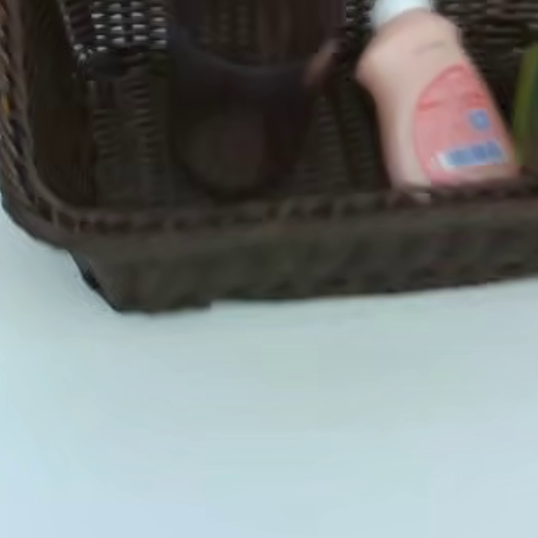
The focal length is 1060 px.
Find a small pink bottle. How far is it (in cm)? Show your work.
Location: (445, 138)
Edge pixels: (376, 104), (477, 72)
Size in the image = √((477 − 376)² + (104 − 72)²) = 106 px
Actual size ≈ 4.6 cm
Depth = focal length × actual size / size in the image = 1060 × 4.6 / 106 = 46.0 cm
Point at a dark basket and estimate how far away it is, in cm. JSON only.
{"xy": [74, 9], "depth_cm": 50.9}
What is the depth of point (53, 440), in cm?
45.7
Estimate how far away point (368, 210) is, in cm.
39.7
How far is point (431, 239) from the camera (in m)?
0.43
